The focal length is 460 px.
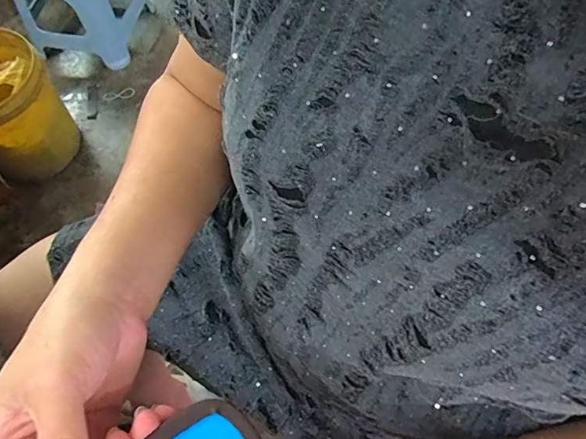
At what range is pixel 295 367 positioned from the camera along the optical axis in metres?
0.333

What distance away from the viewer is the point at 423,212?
0.205 metres

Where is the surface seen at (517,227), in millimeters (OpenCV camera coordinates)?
(84, 3, 176)

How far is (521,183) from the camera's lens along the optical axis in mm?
173

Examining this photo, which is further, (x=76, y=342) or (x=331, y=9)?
(x=76, y=342)

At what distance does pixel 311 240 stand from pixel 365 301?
4.4 cm

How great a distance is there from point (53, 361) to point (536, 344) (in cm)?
20.7

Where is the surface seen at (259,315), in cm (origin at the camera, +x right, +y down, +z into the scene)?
(-2.5, 7.2, 34.3)

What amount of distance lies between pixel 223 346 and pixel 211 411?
0.224m

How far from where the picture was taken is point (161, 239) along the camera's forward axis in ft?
1.003

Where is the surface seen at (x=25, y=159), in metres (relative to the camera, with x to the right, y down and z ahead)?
(-0.655, -0.146, 1.094)

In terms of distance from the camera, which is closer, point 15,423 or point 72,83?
point 15,423

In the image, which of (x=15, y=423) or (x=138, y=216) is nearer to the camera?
(x=15, y=423)

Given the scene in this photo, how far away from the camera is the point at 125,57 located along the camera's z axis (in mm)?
1362

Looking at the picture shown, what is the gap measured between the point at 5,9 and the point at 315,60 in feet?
5.528

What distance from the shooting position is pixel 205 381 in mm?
464

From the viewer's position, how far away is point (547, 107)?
16.1 cm

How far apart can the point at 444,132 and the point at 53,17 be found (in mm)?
1586

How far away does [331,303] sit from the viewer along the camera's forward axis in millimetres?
280

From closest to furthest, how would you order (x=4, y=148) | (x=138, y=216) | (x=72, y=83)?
(x=138, y=216)
(x=4, y=148)
(x=72, y=83)

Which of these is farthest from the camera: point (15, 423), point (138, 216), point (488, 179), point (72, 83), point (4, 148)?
point (72, 83)

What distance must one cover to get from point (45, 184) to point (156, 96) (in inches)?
39.19

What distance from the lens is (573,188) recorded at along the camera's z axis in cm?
16.1
